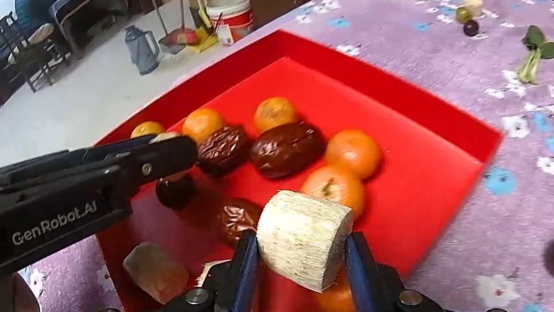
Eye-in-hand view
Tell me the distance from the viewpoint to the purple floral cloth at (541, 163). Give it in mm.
182 mm

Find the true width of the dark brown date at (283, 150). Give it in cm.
3 cm

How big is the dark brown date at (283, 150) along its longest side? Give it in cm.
5 cm

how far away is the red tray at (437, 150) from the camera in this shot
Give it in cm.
21 cm

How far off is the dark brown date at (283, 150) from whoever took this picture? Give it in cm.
20 cm

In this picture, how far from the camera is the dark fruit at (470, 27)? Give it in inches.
12 in

